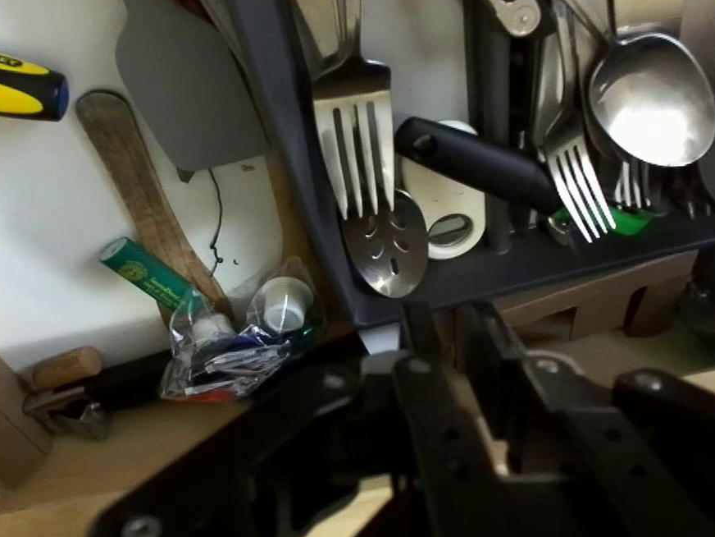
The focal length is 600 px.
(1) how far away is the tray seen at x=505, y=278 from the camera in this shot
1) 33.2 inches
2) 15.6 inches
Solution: 2) 15.6 inches
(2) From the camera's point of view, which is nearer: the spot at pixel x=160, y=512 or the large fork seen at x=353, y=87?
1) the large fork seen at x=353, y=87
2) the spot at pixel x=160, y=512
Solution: 2) the spot at pixel x=160, y=512
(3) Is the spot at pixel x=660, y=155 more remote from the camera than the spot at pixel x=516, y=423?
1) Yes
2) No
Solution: 1) Yes
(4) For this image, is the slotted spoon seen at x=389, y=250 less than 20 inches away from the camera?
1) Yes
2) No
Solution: 1) Yes
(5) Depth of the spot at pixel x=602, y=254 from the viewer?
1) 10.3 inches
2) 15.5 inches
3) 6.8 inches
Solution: 2) 15.5 inches
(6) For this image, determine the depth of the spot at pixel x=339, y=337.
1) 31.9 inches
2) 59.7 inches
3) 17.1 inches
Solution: 3) 17.1 inches
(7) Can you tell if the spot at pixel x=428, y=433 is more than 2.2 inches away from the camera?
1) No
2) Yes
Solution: 2) Yes
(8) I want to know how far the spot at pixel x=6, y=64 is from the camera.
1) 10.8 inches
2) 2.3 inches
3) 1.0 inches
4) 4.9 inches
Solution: 1) 10.8 inches
